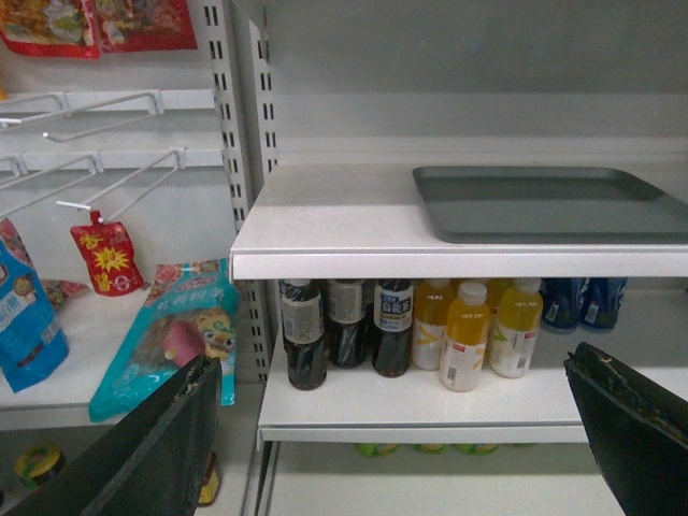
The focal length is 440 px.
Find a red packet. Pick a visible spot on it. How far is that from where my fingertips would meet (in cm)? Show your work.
Where the fingertips would meet: at (387, 362), depth ≈ 10.0 cm
Red packet: at (109, 258), depth ≈ 84.5 cm
Forward = object depth - fingertip depth = 84.5 - 10.0 = 74.5 cm
Right of the fingertips ≈ -47.8 cm
Down from the fingertips ≈ -3.5 cm
Total distance = √(forward² + right² + down²) = √(74.5² + (-47.8)² + (-3.5)²) = 88.6 cm
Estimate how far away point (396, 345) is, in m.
0.715
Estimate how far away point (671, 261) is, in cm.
50.7
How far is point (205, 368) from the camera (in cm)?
9.5
